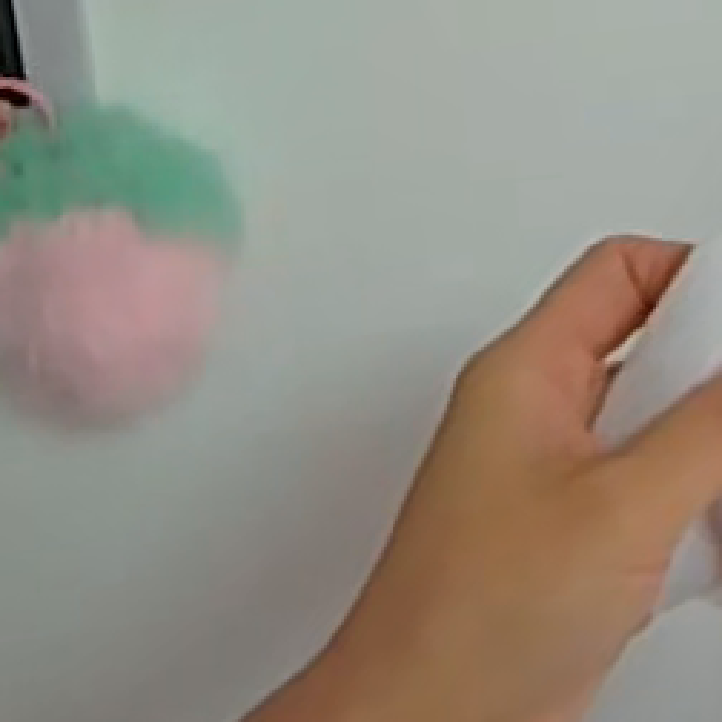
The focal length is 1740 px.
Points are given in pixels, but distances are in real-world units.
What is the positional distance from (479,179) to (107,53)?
0.431ft

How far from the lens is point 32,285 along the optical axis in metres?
0.510

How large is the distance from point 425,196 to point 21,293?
142mm

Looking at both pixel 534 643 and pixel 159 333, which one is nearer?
pixel 534 643

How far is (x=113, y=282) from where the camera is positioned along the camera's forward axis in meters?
0.514

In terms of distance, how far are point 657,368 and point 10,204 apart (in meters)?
0.228

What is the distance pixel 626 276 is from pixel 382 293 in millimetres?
214

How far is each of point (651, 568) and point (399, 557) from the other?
1.99 inches

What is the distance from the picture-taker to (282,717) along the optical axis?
357 millimetres

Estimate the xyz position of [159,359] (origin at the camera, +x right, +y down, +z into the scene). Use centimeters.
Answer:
(-6.2, 0.0, 53.6)

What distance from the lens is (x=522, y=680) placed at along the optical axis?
34.0 cm

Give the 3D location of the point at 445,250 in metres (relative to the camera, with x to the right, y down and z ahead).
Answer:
(0.028, -0.036, 0.586)

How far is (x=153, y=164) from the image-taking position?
52.4 centimetres

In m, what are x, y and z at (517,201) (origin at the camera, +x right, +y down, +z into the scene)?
(0.051, -0.052, 0.587)

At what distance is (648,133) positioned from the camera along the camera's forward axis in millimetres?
583

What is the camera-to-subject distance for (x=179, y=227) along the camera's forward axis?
0.537 meters

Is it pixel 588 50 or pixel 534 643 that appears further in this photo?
pixel 588 50

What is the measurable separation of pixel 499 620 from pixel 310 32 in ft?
0.868

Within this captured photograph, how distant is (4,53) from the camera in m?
0.520

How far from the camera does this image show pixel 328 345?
58.6 centimetres
